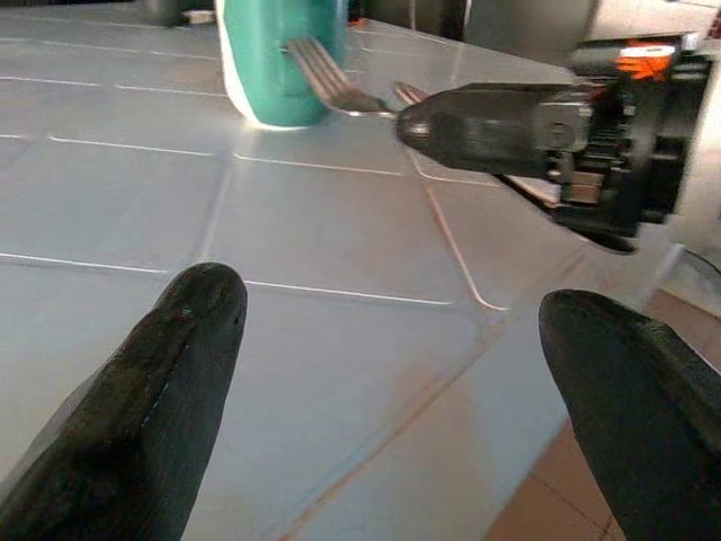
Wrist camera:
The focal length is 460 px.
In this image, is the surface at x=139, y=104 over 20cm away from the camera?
yes

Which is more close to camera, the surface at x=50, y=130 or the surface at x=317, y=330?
The nearer one is the surface at x=317, y=330.

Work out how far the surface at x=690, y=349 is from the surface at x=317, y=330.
roughly 11.4cm

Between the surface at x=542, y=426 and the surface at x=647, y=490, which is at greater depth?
The surface at x=542, y=426 is further away.

